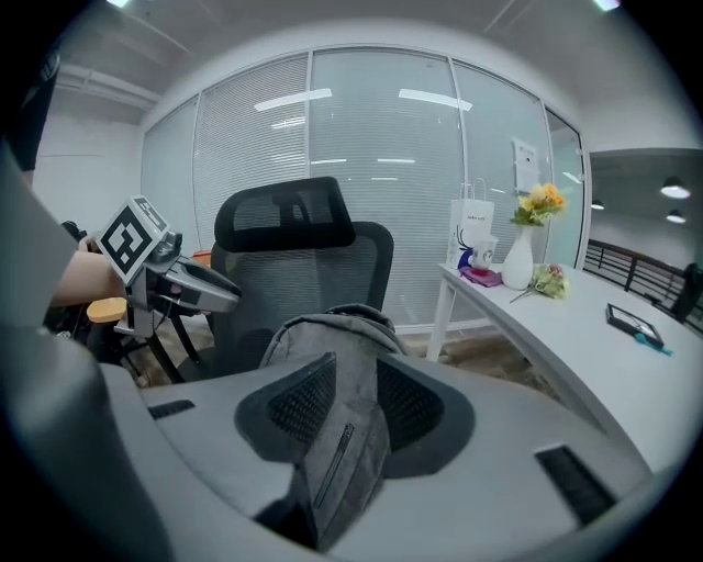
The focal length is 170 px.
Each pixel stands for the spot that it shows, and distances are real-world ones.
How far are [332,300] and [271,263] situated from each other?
187 mm

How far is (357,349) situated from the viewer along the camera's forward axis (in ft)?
0.817

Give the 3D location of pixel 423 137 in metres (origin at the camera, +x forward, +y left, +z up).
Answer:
(0.886, -0.470, 0.955)

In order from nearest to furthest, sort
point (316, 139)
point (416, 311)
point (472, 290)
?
1. point (472, 290)
2. point (316, 139)
3. point (416, 311)

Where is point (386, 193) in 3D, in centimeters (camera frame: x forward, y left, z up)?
(102.9, -21.0, 55.8)

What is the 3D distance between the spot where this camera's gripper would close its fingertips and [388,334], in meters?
0.150

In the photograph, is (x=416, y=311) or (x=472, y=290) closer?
(x=472, y=290)

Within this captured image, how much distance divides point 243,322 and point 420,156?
1.320 m

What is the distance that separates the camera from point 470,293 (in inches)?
18.19

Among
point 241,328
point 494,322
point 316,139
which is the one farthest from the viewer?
point 316,139

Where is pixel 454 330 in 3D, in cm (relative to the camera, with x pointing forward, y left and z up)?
(133.0, -90.1, -49.0)

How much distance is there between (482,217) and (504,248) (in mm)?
973

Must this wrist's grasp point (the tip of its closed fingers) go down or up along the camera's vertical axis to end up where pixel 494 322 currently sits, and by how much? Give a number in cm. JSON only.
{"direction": "down", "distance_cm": 6.7}

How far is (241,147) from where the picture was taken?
0.913 metres

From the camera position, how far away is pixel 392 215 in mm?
1076

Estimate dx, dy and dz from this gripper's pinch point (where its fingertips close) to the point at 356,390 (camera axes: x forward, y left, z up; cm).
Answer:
(11.3, -1.0, -11.7)

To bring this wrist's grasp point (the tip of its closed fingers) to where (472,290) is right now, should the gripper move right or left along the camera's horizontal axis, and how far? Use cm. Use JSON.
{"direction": "right", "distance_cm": 37.3}

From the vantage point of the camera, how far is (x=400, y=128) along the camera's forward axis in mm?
875

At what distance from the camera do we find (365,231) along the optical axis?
39.8 centimetres

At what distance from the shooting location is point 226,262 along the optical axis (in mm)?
411

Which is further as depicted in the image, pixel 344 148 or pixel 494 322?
pixel 344 148

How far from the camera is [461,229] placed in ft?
1.845

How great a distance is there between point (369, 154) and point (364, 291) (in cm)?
101.0

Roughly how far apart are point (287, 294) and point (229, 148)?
141.6cm

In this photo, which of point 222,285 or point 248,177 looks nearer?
point 222,285

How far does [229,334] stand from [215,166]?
142.6 centimetres

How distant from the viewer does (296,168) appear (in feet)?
3.216
